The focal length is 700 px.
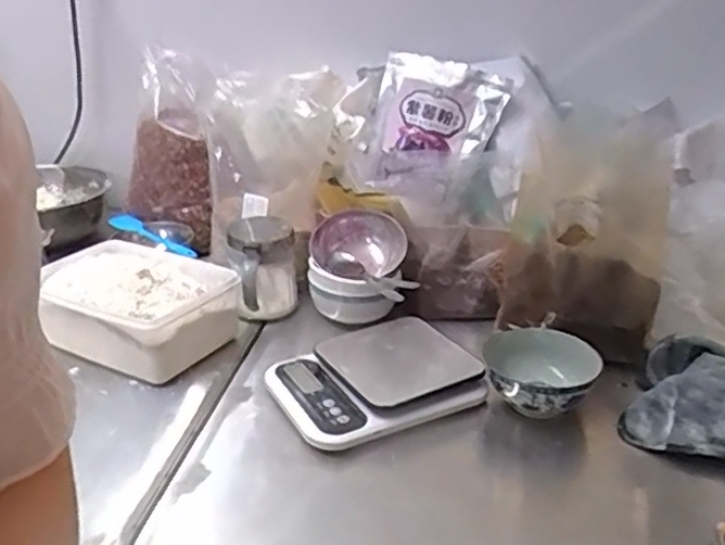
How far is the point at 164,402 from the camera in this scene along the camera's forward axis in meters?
0.724

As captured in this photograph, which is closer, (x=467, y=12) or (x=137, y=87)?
(x=467, y=12)

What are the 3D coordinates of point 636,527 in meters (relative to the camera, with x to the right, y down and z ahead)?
(0.223, 0.207, 0.571)

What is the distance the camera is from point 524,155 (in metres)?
0.809

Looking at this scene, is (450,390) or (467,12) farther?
(467,12)

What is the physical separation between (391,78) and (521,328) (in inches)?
15.29

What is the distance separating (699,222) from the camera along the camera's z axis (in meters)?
0.776

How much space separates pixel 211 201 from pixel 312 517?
556 millimetres

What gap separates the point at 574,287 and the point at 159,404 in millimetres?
455

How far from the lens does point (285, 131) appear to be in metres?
0.931

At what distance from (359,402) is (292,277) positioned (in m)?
0.263

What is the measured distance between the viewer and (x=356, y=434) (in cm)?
64.1

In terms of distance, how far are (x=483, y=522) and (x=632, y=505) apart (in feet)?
0.427

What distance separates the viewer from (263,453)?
64.2 centimetres

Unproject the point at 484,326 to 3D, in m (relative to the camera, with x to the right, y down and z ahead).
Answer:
(0.149, 0.065, 0.855)

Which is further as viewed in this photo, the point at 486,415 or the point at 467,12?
the point at 467,12

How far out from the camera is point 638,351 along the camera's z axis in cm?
75.6

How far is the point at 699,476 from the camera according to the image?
2.004 feet

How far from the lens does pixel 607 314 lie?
0.745 meters

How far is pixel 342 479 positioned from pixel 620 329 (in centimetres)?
33.5

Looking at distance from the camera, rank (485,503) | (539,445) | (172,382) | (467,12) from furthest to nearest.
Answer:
(467,12)
(172,382)
(539,445)
(485,503)

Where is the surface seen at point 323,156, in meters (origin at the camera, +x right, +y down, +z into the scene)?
(-0.052, -0.156, 0.945)

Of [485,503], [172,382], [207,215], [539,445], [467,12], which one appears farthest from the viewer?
[207,215]
